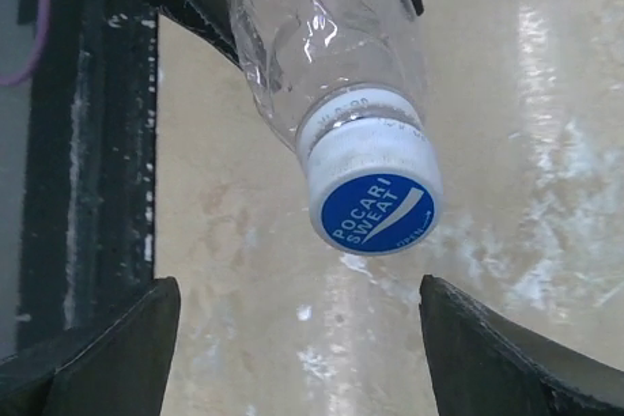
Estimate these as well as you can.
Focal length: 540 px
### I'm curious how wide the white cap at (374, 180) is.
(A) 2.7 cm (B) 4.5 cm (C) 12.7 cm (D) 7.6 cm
A

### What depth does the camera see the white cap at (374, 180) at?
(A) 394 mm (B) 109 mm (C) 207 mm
B

